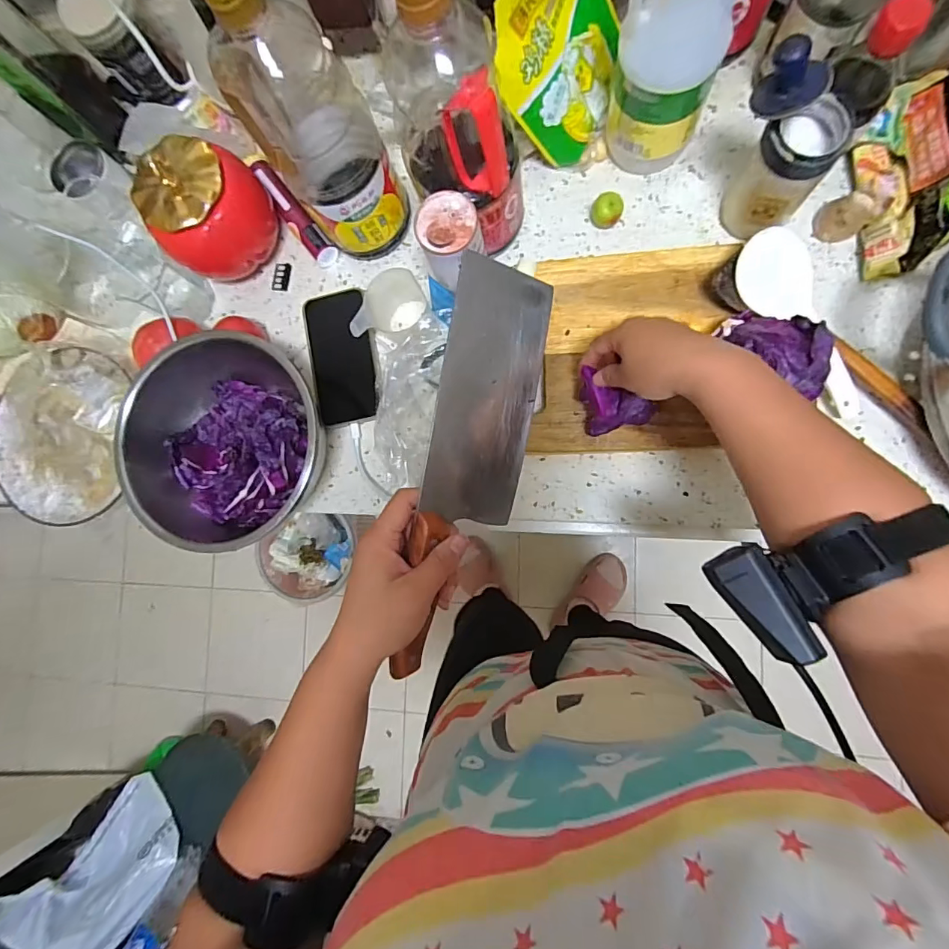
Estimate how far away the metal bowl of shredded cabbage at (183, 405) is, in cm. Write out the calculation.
Edge pixels: (219, 331), (219, 553)
Real size ≈ 23.5 cm
Size in the image = 553 - 331 = 222 px
Focal length ≈ 470 px
Distance from the camera = focal length * real size / size in the image = 470 * 23.5 / 222 = 49.8 cm
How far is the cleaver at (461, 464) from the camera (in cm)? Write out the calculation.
Edge pixels: (493, 259), (407, 677)
Real size ≈ 32.0 cm
Size in the image = sqrt((493 - 407)^2 + (677 - 259)^2) = 427 px
Distance from the camera = focal length * real size / size in the image = 470 * 32.0 / 427 = 35.2 cm
